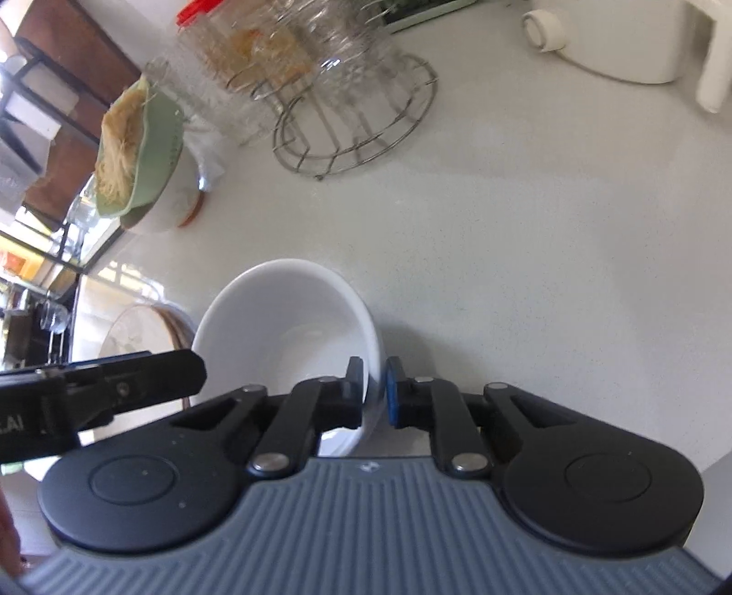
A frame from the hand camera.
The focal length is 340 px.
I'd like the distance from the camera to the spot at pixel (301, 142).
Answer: 29.7 centimetres
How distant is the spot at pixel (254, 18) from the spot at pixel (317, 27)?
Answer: 11.9 centimetres
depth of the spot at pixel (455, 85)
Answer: 25.1 centimetres
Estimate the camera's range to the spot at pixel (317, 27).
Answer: 17.3 centimetres
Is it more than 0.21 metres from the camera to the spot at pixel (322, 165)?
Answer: Yes
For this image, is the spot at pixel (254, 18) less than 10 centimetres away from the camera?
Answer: No
